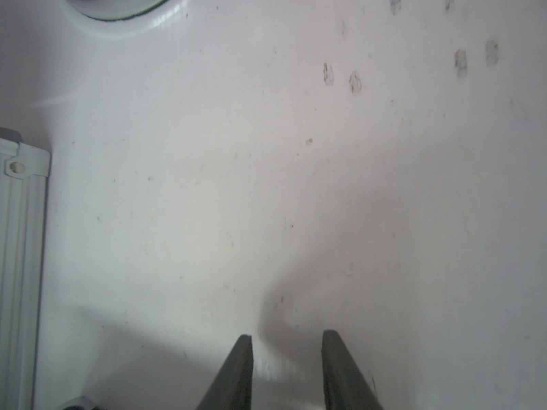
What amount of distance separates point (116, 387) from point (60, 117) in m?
0.151

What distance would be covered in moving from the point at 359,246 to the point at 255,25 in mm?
112

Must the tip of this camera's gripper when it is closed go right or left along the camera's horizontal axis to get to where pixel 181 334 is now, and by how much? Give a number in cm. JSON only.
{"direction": "left", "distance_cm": 4.5}

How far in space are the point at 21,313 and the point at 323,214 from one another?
0.174 m

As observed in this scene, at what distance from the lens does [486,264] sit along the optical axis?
0.090 meters

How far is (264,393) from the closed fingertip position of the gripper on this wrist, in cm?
2.4

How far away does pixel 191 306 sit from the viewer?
109 millimetres

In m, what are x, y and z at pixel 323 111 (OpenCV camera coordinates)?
(0.023, -0.040, 0.107)

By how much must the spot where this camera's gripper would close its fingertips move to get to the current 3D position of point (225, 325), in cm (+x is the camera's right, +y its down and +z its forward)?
(-2.2, 0.0, 1.1)

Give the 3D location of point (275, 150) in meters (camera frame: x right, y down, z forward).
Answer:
(0.001, -0.024, 0.109)

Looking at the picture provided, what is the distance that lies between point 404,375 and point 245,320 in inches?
2.55

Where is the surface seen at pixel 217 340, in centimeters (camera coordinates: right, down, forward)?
(-2.6, 5.9, 10.4)

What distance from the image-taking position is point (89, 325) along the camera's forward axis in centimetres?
12.1

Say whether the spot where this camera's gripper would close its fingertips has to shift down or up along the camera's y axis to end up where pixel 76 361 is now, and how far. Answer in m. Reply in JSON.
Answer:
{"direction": "down", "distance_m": 0.029}

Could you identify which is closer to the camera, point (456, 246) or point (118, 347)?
point (456, 246)

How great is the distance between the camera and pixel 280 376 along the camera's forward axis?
0.317 ft

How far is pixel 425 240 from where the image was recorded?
9.4 centimetres

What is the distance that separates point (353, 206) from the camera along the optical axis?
100mm

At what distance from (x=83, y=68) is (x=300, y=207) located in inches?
6.12

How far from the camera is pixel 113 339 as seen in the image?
117 millimetres

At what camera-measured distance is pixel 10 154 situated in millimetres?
117

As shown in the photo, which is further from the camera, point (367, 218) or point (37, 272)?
point (37, 272)

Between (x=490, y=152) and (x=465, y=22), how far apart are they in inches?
2.01

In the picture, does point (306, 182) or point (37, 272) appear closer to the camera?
point (306, 182)

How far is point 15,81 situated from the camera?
14.7 centimetres
